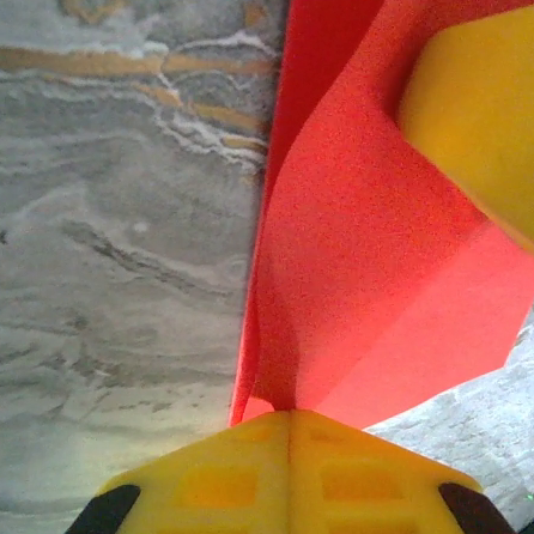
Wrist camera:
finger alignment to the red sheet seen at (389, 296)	20 millimetres right, then 25 millimetres up
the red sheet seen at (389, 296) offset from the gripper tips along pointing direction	13 millimetres
